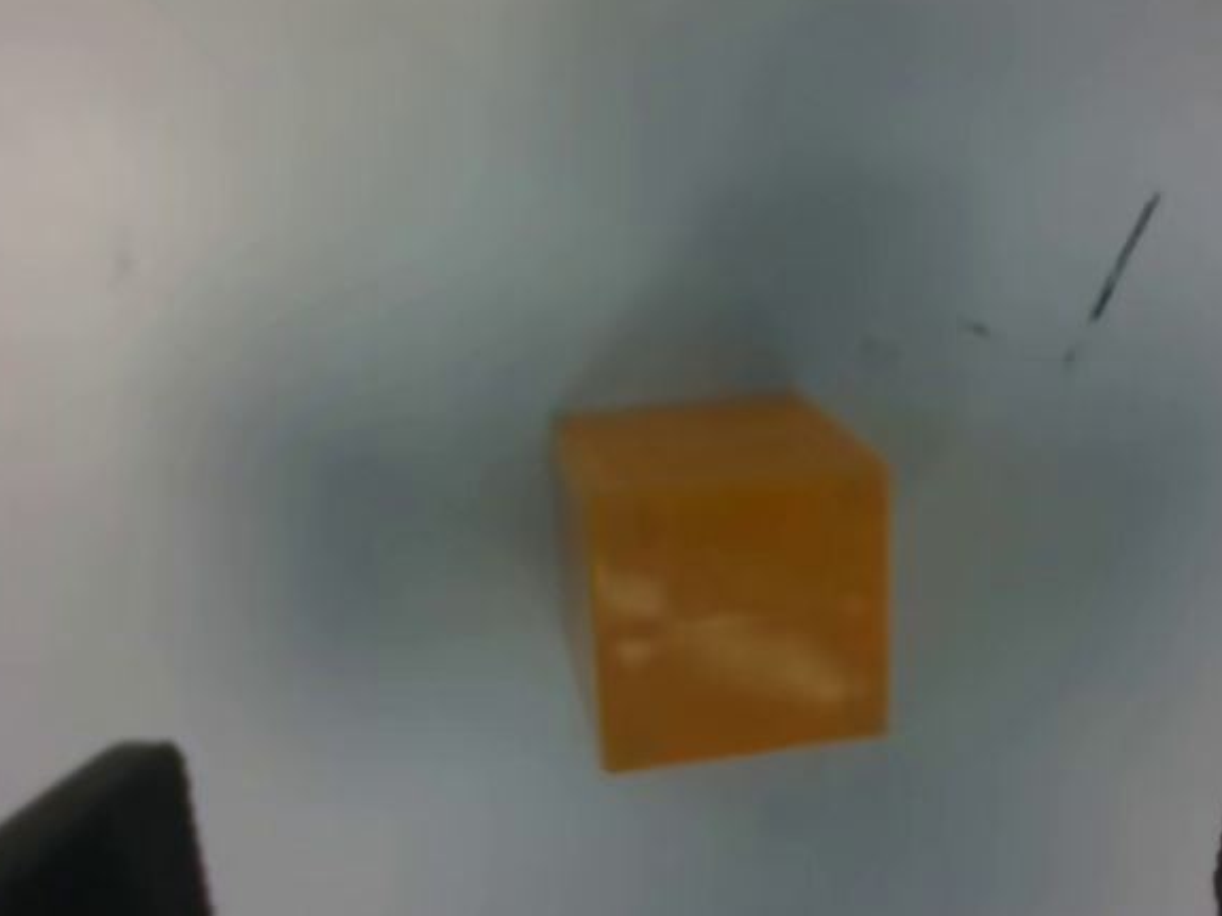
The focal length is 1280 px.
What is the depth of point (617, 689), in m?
0.163
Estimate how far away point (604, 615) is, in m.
0.160
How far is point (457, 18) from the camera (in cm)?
17.6
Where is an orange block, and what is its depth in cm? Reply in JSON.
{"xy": [727, 526], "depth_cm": 16.0}
